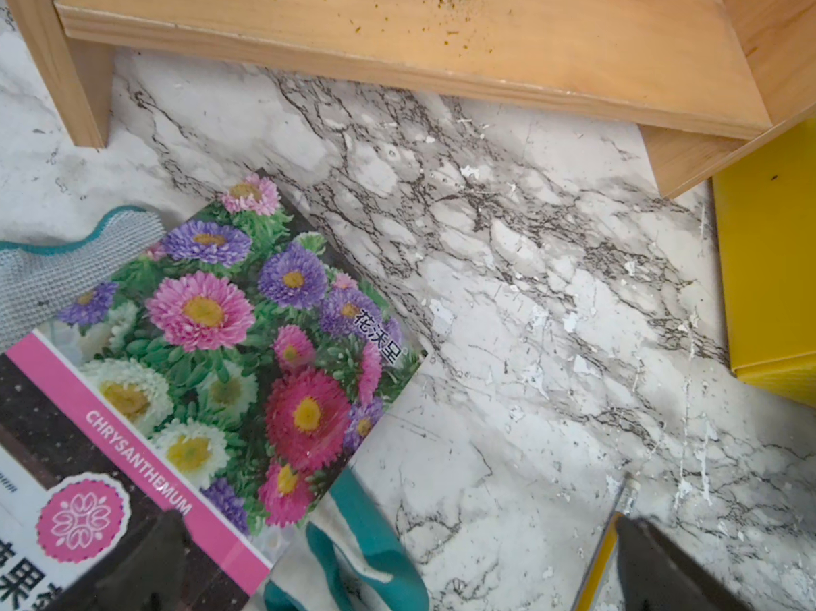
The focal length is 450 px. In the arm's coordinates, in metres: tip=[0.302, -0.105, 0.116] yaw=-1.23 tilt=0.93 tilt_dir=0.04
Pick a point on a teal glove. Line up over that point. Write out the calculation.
Teal glove: at (374, 543)
Going straight down, the gripper lands at: (311, 517)
Error right in the image ~ 0.026 m
Error up in the image ~ -0.008 m
Image right, in the arm's axes = (cos(yaw), sin(yaw)) = (cos(-1.23), sin(-1.23)) = (0.334, -0.942)
Image up, in the arm's axes = (-sin(yaw), cos(yaw)) = (0.942, 0.334)
Move = error right * image right + error up * image up = 0.026 * (0.334, -0.942) + (-0.008) * (0.942, 0.334) = (0.001, -0.027) m
Goal = tip + move = (0.302, -0.105) + (0.001, -0.027) = (0.303, -0.132) m
Distance to move = sqrt(0.001**2 + (-0.027)**2) = 0.027 m
Lined up before the move (within 0.02 m)? 0.027 >= 0.02, so no
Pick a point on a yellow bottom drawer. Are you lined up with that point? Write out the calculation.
Yellow bottom drawer: at (787, 276)
Going straight down, the gripper lands at: (311, 517)
Error right in the image ~ 0.262 m
Error up in the image ~ 0.117 m
Image right, in the arm's axes = (cos(yaw), sin(yaw)) = (cos(-1.23), sin(-1.23)) = (0.334, -0.942)
Image up, in the arm's axes = (-sin(yaw), cos(yaw)) = (0.942, 0.334)
Move = error right * image right + error up * image up = 0.262 * (0.334, -0.942) + 0.117 * (0.942, 0.334) = (0.198, -0.208) m
Goal = tip + move = (0.302, -0.105) + (0.198, -0.208) = (0.500, -0.313) m
Distance to move = sqrt(0.198**2 + (-0.208)**2) = 0.287 m
Lined up (within 0.02 m)? 0.287 >= 0.02, so no
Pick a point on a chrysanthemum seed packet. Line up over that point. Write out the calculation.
Chrysanthemum seed packet: at (135, 401)
Going straight down, the gripper lands at: (311, 517)
Error right in the image ~ -0.065 m
Error up in the image ~ 0.036 m
Image right, in the arm's axes = (cos(yaw), sin(yaw)) = (cos(-1.23), sin(-1.23)) = (0.334, -0.942)
Image up, in the arm's axes = (-sin(yaw), cos(yaw)) = (0.942, 0.334)
Move = error right * image right + error up * image up = -0.065 * (0.334, -0.942) + 0.036 * (0.942, 0.334) = (0.012, 0.073) m
Goal = tip + move = (0.302, -0.105) + (0.012, 0.073) = (0.314, -0.032) m
Distance to move = sqrt(0.012**2 + 0.073**2) = 0.074 m
Lined up before the move (within 0.02 m)? 0.074 >= 0.02, so no
